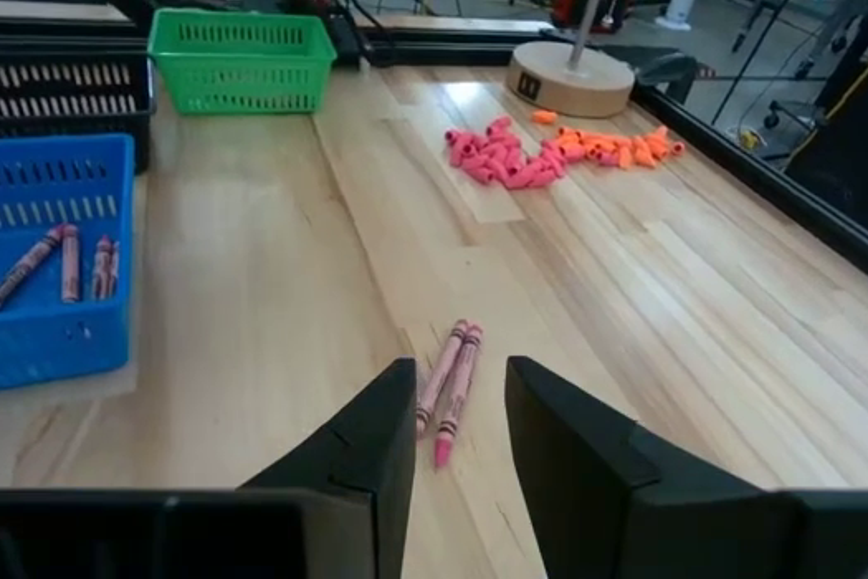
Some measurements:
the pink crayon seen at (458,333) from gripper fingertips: 20.3 cm
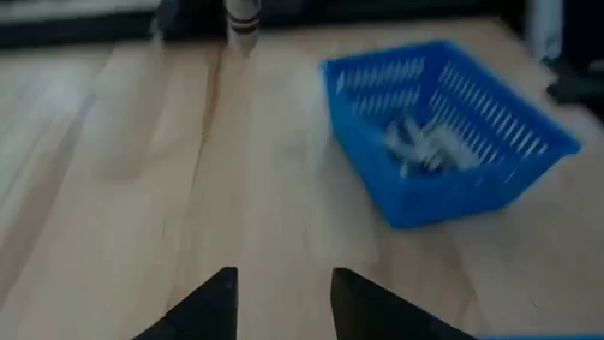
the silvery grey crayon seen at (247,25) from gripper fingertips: 42.9 cm
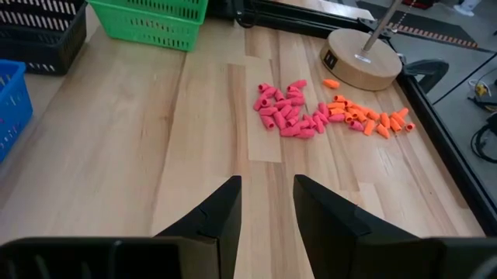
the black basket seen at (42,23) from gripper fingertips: 41.3 cm
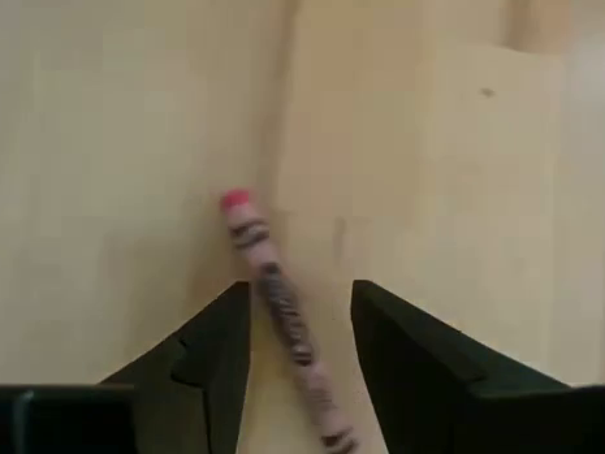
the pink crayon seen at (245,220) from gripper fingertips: 2.8 cm
